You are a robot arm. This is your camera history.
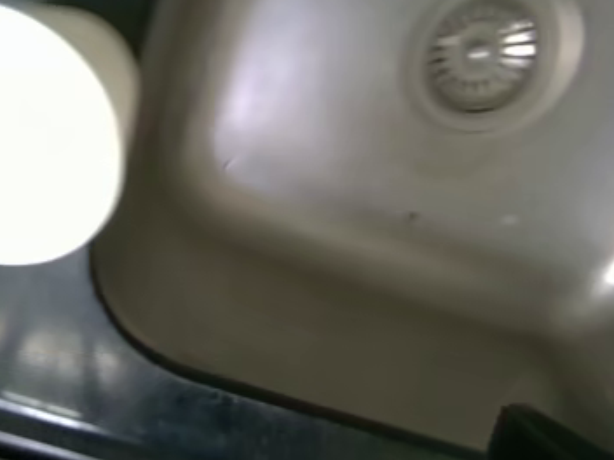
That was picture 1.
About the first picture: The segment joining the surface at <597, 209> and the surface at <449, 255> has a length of 70 millimeters.
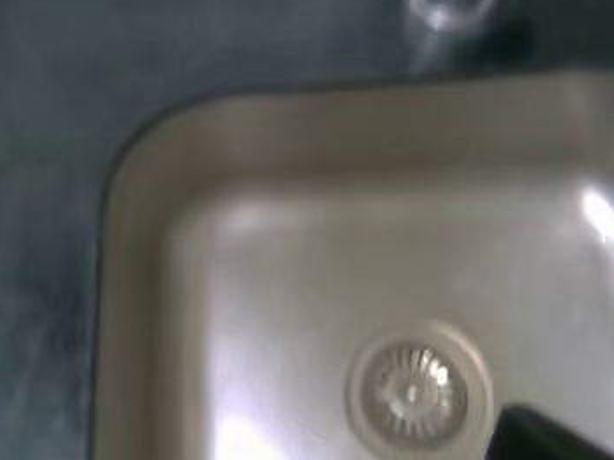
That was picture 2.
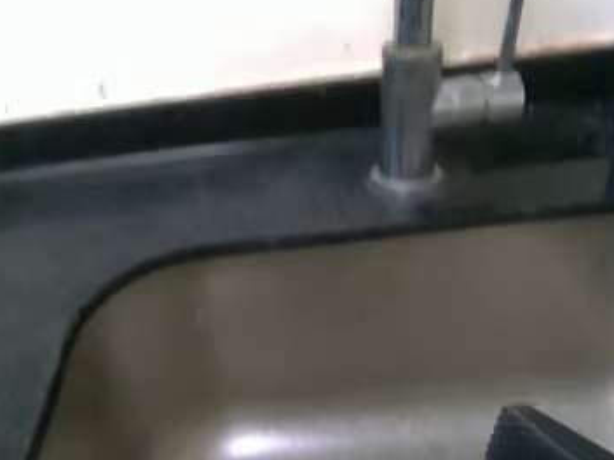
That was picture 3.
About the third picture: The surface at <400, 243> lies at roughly 393 millimeters from the camera.
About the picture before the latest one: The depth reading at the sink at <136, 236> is 357 millimeters.
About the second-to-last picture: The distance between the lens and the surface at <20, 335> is 300 millimeters.
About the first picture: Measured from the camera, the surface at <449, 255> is 286 millimeters away.
